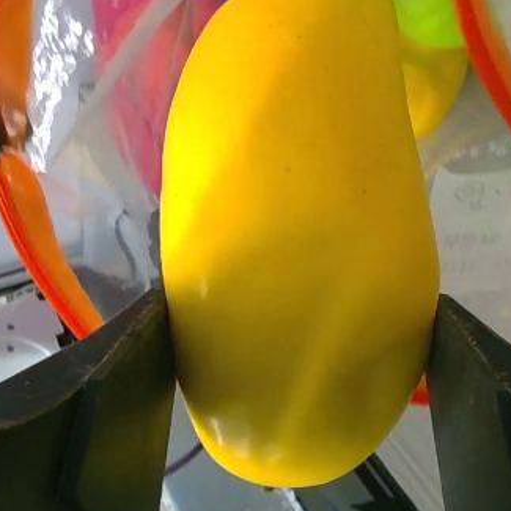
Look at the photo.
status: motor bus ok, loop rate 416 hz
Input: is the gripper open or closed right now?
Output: it's partly open, with its fingers on either side of an object.
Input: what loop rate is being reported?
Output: 416 hz
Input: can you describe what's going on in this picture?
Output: a smooth, shiny yellow object, rounded and a bit like a mango or pear, is between two dark gripper fingers. behind it there are clear plastic bags with orange edges and some brightly coloured things in pink, orange and green.
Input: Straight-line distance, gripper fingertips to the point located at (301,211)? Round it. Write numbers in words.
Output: Four centimetres.
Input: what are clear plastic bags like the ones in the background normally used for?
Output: storing and carrying things
